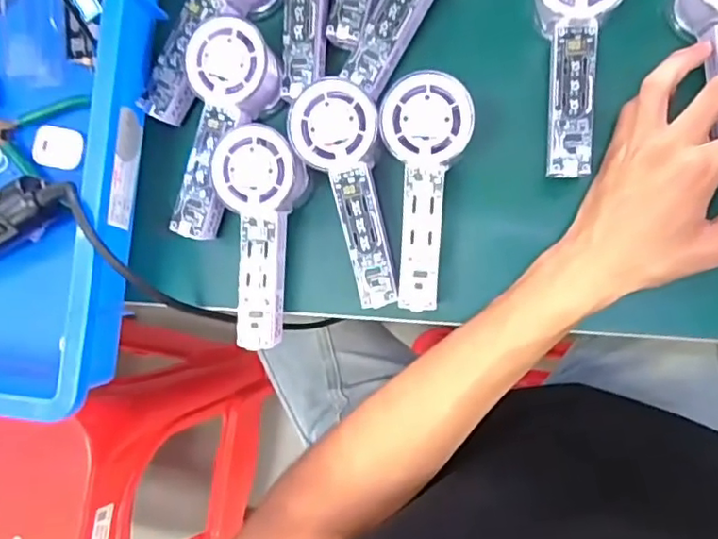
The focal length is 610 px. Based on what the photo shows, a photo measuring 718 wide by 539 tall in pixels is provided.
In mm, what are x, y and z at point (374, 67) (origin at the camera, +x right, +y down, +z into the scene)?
(11, -137, 415)

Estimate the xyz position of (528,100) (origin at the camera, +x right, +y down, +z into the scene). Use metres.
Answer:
(0.121, -0.119, 0.429)

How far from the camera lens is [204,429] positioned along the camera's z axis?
48.02 inches

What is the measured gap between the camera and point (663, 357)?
1.808ft

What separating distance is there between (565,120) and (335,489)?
0.889 ft

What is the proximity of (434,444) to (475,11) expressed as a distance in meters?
0.30

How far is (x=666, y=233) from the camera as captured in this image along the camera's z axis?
1.144 feet

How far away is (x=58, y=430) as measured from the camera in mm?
743

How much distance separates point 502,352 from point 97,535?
623mm

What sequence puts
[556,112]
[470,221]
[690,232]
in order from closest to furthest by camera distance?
[690,232] → [556,112] → [470,221]

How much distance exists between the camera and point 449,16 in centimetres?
43.8

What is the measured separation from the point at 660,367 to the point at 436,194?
31.2 cm

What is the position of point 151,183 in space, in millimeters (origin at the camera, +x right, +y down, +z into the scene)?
(-161, -66, 477)

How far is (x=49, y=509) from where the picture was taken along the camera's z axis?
29.51 inches

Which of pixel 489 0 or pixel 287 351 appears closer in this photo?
pixel 489 0

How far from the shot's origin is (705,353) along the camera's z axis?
0.54 m

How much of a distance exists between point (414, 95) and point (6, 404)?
0.34m

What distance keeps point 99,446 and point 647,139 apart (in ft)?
2.28

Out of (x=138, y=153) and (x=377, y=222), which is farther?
(x=138, y=153)

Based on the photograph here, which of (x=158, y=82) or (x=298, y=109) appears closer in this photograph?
(x=298, y=109)

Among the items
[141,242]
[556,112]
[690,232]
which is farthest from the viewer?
[141,242]

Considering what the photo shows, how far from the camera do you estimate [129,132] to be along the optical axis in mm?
453

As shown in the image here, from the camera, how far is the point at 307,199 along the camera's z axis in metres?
0.46
